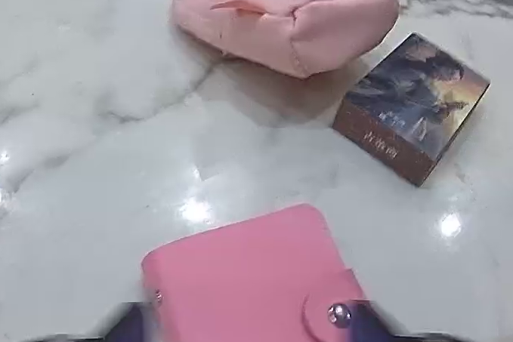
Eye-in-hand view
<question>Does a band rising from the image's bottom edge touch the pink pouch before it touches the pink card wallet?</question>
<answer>no</answer>
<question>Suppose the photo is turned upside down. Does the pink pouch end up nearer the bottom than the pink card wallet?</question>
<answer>yes</answer>
